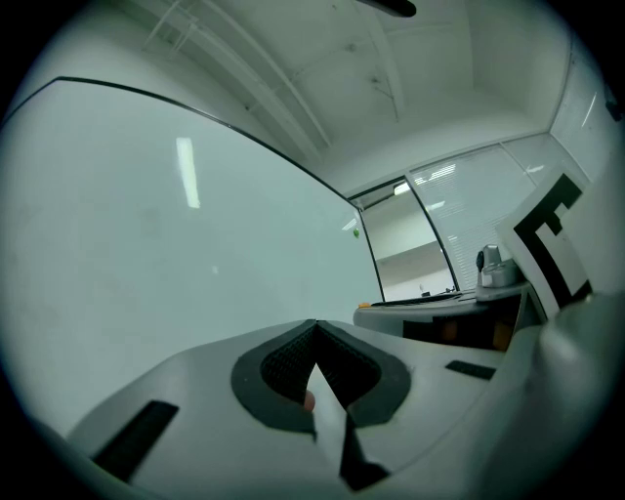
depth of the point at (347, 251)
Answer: about 41.4 cm
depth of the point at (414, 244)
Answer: about 251.3 cm
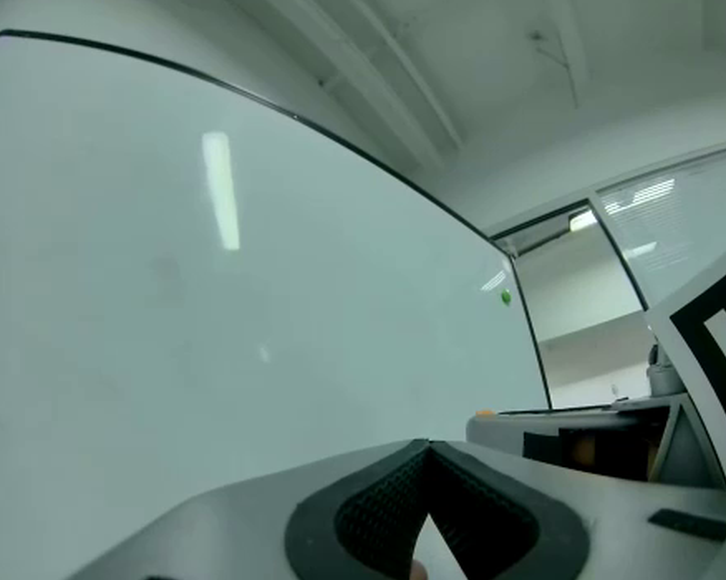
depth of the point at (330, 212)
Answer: about 29.1 cm
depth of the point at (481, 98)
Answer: about 165.6 cm
